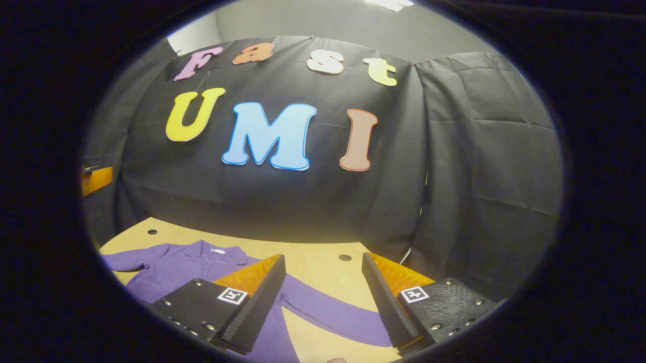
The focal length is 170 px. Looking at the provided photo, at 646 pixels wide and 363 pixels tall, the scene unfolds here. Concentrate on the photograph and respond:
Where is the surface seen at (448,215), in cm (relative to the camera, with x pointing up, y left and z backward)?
(-14.4, -54.3, -54.7)

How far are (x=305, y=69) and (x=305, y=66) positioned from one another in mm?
31

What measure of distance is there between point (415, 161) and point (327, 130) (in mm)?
436

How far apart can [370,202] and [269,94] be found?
0.707 meters

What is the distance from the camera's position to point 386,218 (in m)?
0.714

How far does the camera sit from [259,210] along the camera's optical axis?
0.602 metres

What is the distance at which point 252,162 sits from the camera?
0.566 metres

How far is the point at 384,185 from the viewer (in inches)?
28.03

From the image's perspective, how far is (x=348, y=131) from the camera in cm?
63.1

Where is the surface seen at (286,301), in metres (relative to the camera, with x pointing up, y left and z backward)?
(-0.322, 0.092, -0.295)

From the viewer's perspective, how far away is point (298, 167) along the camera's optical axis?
599mm

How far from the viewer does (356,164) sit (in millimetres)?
662

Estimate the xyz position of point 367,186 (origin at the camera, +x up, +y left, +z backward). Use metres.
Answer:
(-0.002, -0.196, -0.711)

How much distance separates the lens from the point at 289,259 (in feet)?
1.678

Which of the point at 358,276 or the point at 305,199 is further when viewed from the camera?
the point at 305,199

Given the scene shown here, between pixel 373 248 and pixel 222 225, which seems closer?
pixel 222 225

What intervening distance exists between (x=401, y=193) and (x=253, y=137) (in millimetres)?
694

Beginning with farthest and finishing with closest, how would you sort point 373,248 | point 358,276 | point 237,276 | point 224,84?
point 373,248 → point 224,84 → point 358,276 → point 237,276

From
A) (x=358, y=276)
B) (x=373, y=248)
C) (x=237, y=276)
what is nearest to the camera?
(x=237, y=276)

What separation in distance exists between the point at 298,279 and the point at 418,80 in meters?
1.239

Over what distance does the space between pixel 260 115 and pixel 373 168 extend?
1.789 ft

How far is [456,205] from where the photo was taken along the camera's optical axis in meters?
0.517

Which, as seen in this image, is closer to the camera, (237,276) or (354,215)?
(237,276)
